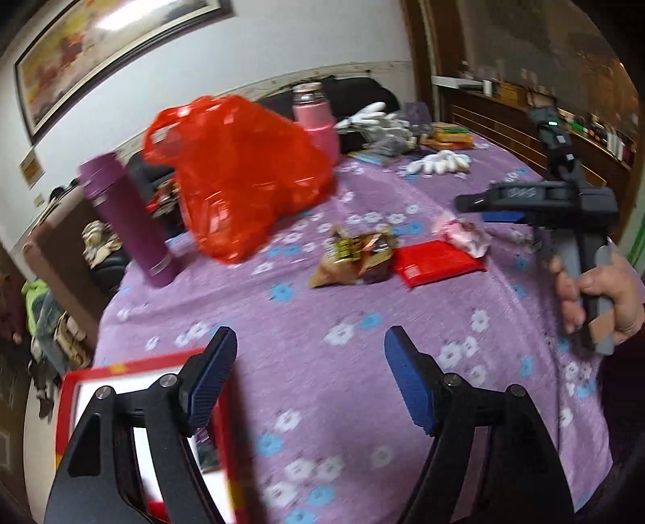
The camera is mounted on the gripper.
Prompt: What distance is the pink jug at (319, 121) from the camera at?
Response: The depth is 430 millimeters.

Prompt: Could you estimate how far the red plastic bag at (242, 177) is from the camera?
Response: Somewhere near 311 millimeters.

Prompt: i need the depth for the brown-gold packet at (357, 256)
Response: Estimated at 261 millimeters.

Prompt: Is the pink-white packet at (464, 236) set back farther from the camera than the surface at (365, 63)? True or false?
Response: false

